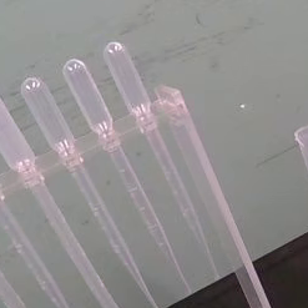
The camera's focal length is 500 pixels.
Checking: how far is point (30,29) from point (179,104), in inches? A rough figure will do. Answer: About 13 inches
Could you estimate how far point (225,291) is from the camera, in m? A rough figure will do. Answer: About 0.38 meters
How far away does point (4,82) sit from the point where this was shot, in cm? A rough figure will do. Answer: About 58 centimeters
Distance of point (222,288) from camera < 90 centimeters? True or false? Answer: True
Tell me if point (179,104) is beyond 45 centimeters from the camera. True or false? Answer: False
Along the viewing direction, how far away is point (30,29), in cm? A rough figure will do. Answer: About 57 centimeters
